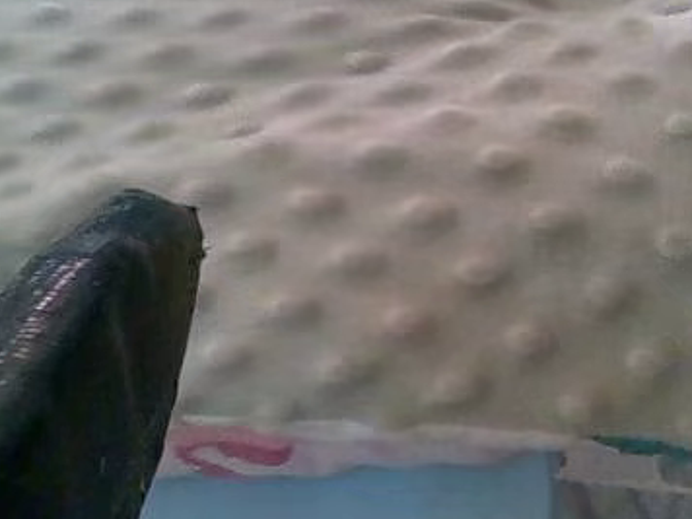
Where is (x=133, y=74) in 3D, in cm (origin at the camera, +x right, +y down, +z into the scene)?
(-5.0, -4.3, 18.4)

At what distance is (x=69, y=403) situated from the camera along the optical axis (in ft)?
0.22

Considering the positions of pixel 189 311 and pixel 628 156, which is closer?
pixel 189 311

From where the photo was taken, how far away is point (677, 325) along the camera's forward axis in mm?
137

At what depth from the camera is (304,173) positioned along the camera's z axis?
15.2cm

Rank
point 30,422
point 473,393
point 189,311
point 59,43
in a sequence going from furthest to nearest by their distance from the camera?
1. point 59,43
2. point 473,393
3. point 189,311
4. point 30,422

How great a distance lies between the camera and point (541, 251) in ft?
0.46

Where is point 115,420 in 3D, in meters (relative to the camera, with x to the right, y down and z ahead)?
(-0.021, 0.015, 0.078)

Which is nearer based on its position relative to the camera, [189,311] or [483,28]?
[189,311]

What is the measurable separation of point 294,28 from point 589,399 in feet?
0.35

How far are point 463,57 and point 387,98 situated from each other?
21 mm

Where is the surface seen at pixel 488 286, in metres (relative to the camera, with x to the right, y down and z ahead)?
(0.026, 0.005, 0.141)

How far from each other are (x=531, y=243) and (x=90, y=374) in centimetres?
9.1

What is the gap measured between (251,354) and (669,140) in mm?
88

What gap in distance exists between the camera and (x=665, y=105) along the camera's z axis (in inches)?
5.89

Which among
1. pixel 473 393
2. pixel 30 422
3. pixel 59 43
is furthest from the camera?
pixel 59 43

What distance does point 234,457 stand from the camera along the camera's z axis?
0.563 ft

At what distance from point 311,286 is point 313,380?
1.6 centimetres

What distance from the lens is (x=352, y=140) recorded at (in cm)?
15.4

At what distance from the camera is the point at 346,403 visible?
141 millimetres

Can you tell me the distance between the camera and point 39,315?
7.1 cm

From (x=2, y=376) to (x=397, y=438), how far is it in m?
0.09

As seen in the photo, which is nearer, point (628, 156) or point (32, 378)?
point (32, 378)
